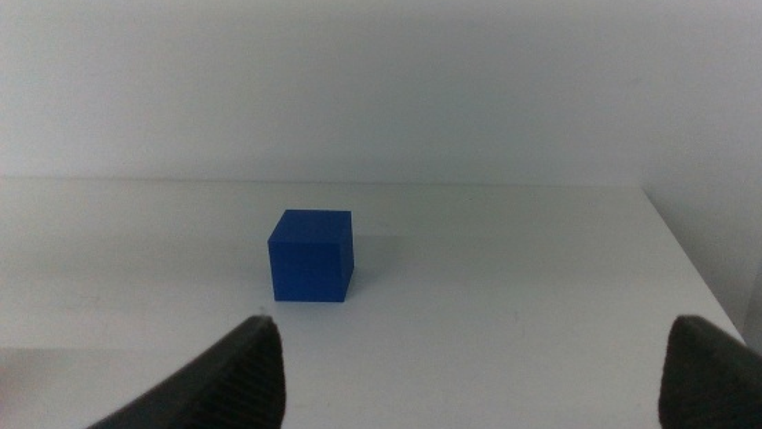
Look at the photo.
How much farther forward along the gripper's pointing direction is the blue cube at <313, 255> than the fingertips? 295 millimetres
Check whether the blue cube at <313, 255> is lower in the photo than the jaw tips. No
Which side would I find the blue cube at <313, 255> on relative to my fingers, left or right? Left
